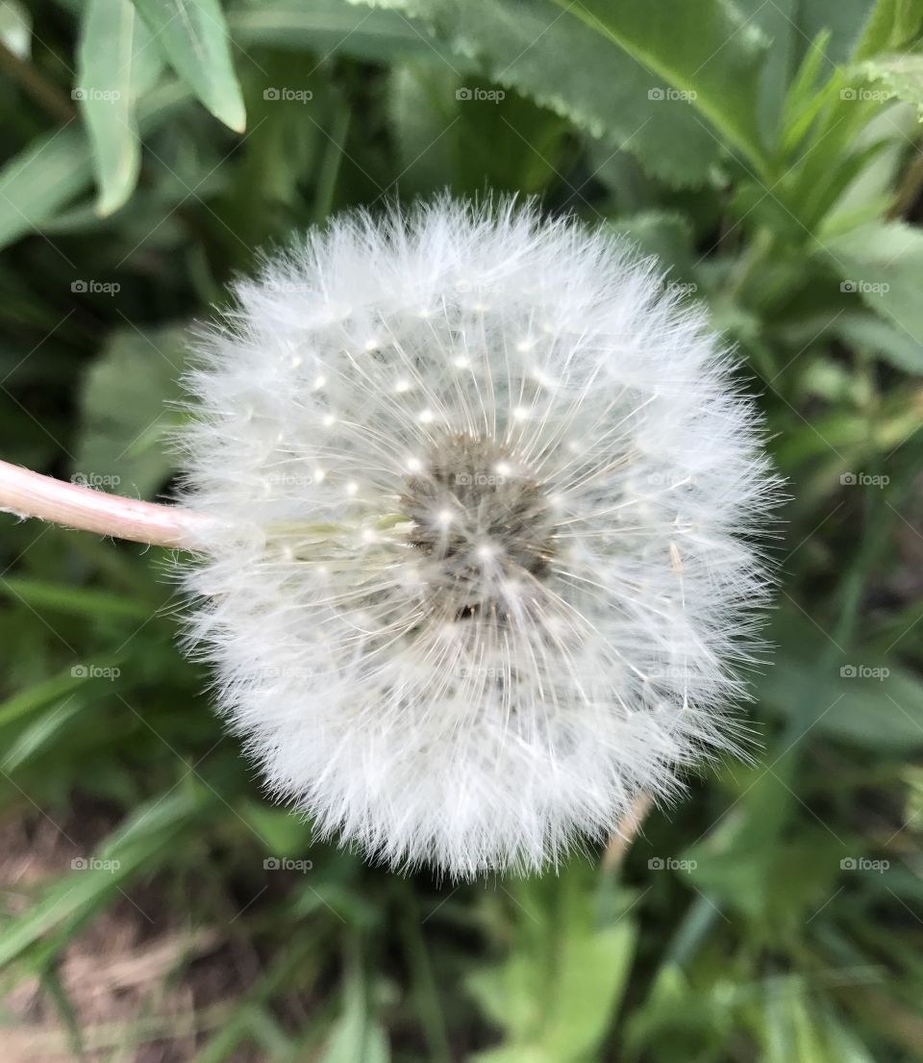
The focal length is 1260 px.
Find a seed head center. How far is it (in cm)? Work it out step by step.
Location: (477, 515)
Edge pixels: (436, 441), (511, 576)
Size in the image = √((511 − 436)² + (576 − 441)²) = 154 px
True size ≈ 1.2 cm
Distance = focal length × true size / size in the image = 1260 × 1.2 / 154 = 9.8 cm
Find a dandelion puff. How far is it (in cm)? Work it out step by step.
Location: (475, 535)
Edge pixels: (433, 205), (517, 870)
Size in the image = √((517 − 433)² + (870 − 205)²) = 670 px
True size ≈ 5.0 cm
Distance = focal length × true size / size in the image = 1260 × 5.0 / 670 = 9.4 cm
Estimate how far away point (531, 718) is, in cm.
9.2
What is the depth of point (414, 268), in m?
0.094
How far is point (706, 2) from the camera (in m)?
0.095
